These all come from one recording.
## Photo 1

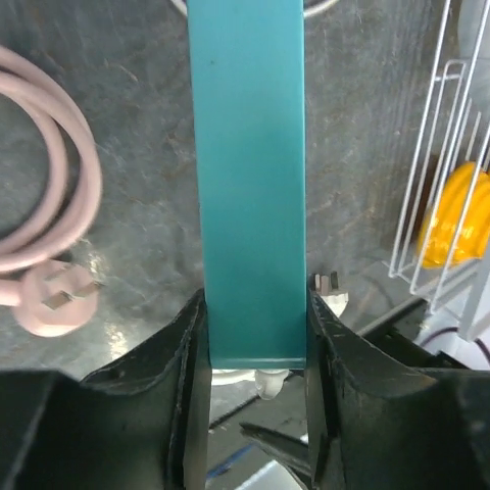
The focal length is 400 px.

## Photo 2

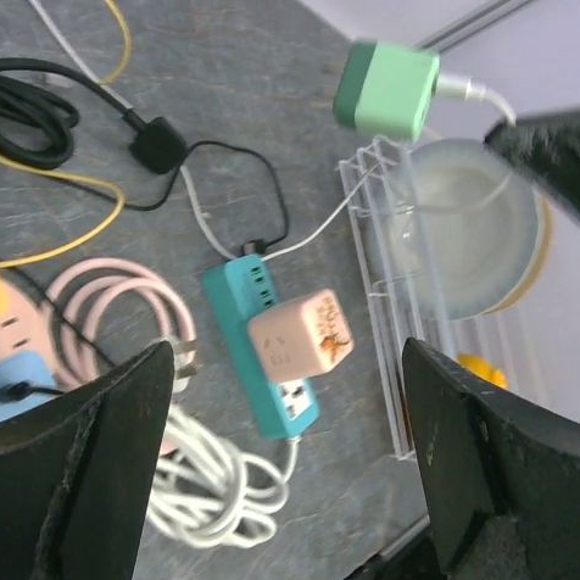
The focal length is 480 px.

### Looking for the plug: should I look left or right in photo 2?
right

